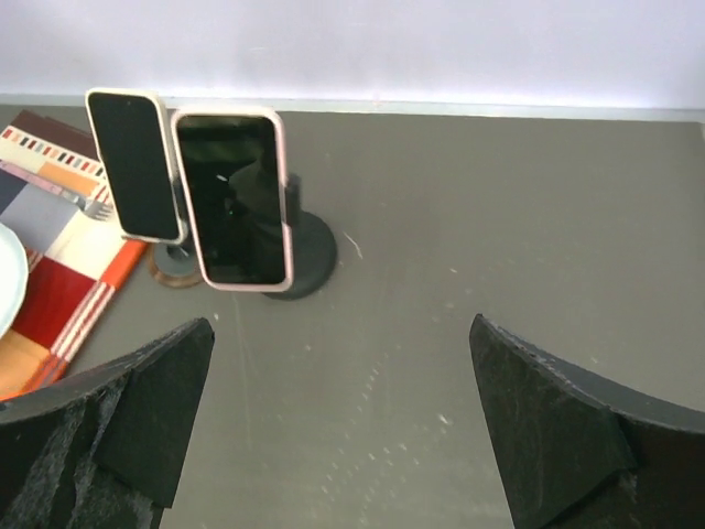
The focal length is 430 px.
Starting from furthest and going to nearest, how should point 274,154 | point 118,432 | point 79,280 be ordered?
point 79,280, point 274,154, point 118,432

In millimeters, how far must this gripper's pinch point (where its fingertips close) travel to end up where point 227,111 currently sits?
202

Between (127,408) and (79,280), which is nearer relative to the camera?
(127,408)

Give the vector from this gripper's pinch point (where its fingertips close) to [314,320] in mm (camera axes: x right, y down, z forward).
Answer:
(-39, 38, 338)

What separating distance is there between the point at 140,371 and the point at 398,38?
20.94 inches

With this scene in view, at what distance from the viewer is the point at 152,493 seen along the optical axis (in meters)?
0.103

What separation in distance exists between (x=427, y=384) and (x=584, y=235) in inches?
10.15

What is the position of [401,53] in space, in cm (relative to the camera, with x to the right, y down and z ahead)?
(6.2, -27.0, 54.1)

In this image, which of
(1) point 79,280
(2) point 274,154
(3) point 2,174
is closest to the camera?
(2) point 274,154

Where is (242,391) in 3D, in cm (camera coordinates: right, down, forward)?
(-11.7, 13.2, 46.1)

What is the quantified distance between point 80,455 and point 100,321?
0.492m

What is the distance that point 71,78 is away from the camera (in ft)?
2.068

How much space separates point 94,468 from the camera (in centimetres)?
7.9

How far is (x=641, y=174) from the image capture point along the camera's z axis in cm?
53.4

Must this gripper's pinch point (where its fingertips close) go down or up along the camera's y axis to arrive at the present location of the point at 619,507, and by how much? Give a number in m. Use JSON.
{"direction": "down", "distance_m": 0.019}

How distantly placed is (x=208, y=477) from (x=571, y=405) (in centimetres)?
43.5

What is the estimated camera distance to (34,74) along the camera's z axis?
2.068 feet

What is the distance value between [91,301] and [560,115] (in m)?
0.637

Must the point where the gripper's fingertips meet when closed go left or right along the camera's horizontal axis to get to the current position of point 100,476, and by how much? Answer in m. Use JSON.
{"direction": "left", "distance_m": 0.044}

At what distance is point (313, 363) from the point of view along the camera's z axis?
1.537ft

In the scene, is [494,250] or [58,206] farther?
[58,206]

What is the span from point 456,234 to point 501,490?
10.88 inches

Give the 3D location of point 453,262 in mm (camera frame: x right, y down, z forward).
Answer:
(118, -6, 503)

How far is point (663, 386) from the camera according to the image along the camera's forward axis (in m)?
0.437

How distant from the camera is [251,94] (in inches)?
24.63

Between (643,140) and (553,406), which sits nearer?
(553,406)

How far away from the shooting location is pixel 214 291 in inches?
19.99
